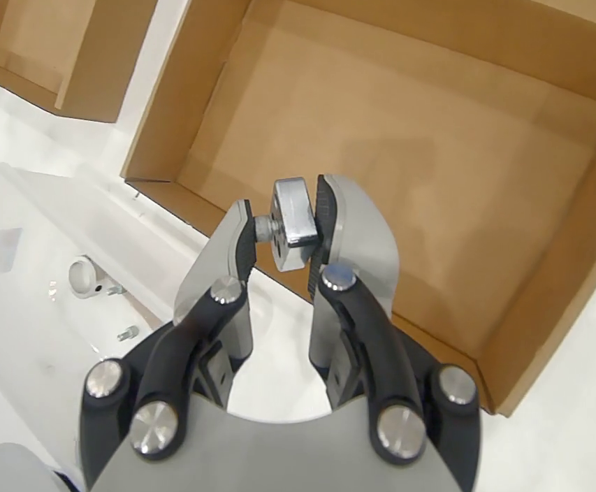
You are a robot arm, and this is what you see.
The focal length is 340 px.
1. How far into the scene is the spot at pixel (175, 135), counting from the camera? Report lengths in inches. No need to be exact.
11 in
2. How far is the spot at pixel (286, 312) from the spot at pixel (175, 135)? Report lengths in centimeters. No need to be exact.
19 cm
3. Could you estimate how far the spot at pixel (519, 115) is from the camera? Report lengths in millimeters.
239 mm
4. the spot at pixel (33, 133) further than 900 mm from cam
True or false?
false
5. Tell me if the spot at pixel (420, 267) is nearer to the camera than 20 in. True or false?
true
